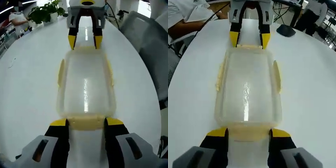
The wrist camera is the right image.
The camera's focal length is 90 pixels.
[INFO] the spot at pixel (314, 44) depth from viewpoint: 31.8 cm
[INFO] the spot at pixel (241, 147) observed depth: 11.4 cm
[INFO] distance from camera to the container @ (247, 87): 14.9 cm
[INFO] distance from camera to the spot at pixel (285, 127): 13.8 cm
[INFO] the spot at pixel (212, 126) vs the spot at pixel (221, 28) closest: the spot at pixel (212, 126)
